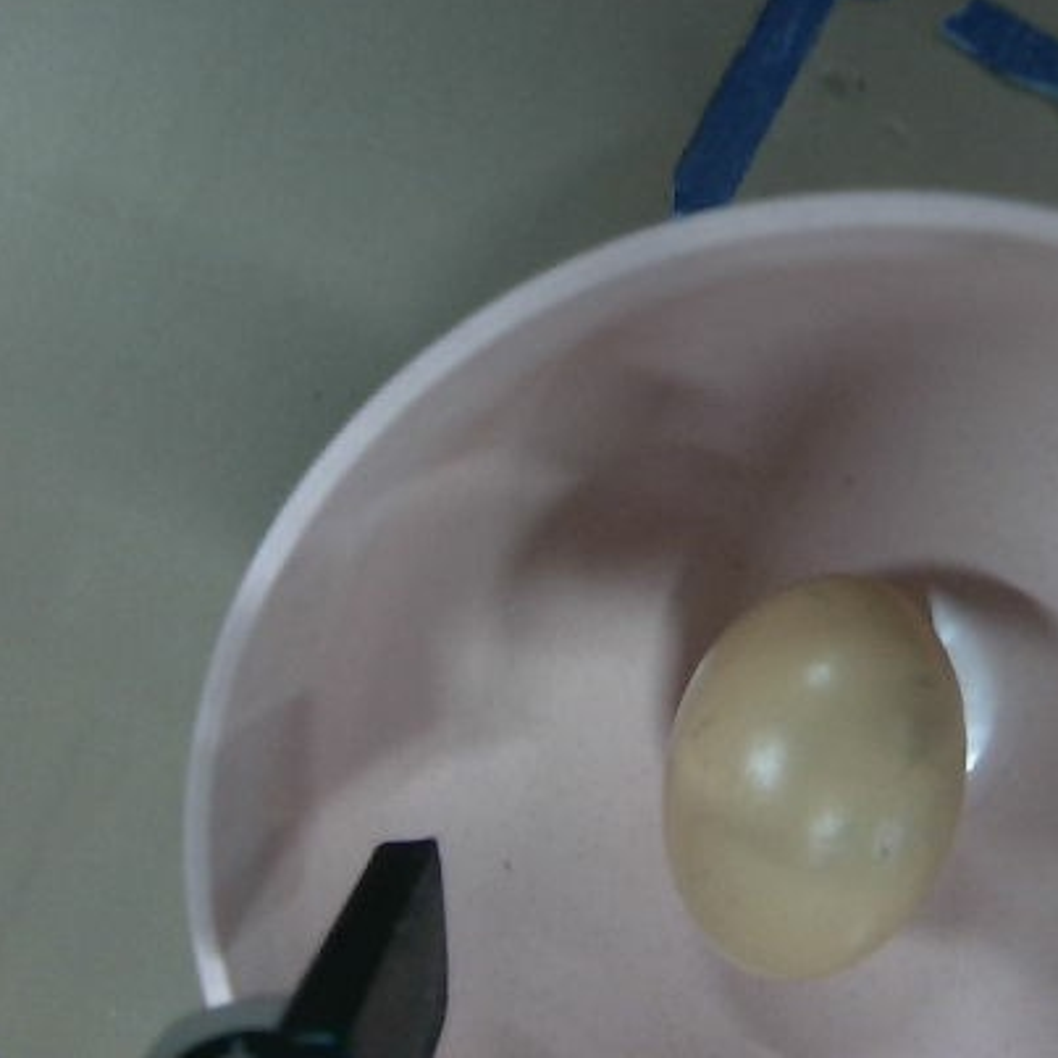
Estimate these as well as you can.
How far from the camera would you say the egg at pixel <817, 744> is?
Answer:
16.3 centimeters, roughly.
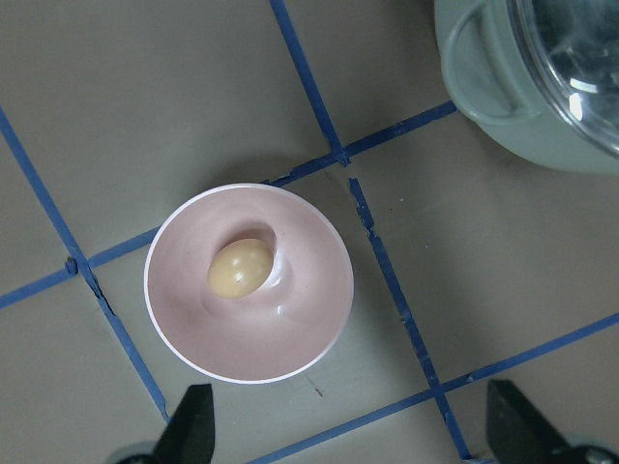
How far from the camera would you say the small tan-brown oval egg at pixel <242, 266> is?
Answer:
35.3 centimeters, roughly.
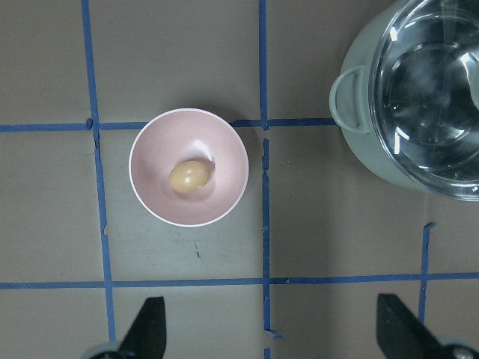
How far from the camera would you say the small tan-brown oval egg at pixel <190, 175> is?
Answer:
46.4 centimeters, roughly.
